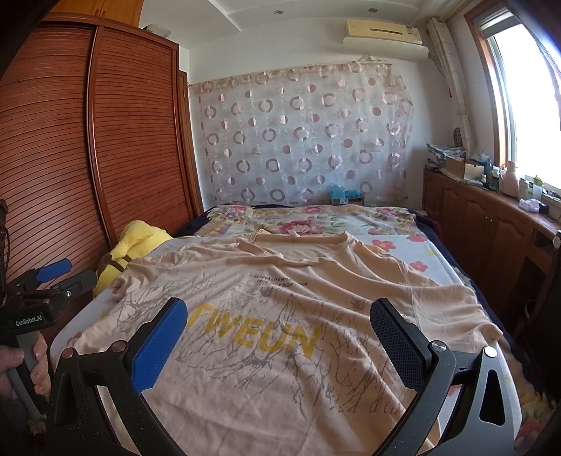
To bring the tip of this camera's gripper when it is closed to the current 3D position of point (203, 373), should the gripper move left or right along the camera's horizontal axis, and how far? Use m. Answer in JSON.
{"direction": "left", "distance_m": 0.083}

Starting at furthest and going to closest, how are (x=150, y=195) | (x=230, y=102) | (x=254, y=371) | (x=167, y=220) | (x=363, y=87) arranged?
1. (x=230, y=102)
2. (x=363, y=87)
3. (x=167, y=220)
4. (x=150, y=195)
5. (x=254, y=371)

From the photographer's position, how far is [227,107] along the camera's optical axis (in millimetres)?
1947

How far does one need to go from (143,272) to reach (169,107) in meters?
1.24

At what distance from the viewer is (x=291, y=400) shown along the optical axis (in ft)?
0.52

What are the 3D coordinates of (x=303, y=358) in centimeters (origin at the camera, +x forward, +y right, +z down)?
(20.2, 2.5, 12.6)

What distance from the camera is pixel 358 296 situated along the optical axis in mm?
266

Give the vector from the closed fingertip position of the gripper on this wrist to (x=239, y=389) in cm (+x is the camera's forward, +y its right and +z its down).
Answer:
(4.3, -4.0, 11.3)

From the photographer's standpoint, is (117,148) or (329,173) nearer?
(117,148)

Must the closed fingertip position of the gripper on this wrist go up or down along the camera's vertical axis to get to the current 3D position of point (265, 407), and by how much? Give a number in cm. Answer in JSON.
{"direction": "down", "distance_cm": 11.9}

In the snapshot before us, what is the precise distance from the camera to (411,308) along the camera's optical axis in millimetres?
229

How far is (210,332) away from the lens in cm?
24.9

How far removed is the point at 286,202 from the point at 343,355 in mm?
2132

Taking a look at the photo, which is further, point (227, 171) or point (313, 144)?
point (227, 171)

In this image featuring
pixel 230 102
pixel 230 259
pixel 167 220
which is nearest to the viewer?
pixel 230 259

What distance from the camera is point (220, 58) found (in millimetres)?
1719

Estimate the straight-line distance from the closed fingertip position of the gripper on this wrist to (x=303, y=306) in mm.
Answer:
158

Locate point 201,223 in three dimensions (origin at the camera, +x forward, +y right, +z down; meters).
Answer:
(1.316, -0.498, -0.096)

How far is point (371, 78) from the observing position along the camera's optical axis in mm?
1531

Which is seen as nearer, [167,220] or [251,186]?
[167,220]

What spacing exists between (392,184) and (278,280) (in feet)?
6.71

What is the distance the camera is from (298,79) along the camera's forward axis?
1704mm

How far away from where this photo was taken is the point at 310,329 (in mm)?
243

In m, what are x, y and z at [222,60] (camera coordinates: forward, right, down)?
(1.727, -0.638, -1.984)

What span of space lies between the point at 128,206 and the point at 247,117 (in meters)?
1.58

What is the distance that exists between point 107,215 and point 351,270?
1.03 meters

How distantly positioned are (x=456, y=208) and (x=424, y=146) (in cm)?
83.9
